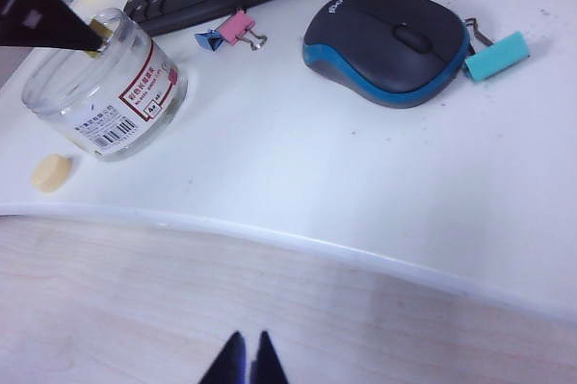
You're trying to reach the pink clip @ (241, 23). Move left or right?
I'm going with left.

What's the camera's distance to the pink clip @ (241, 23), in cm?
I'd say 35.5 cm.

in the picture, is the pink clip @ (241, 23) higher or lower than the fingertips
The pink clip @ (241, 23) is higher in the picture.

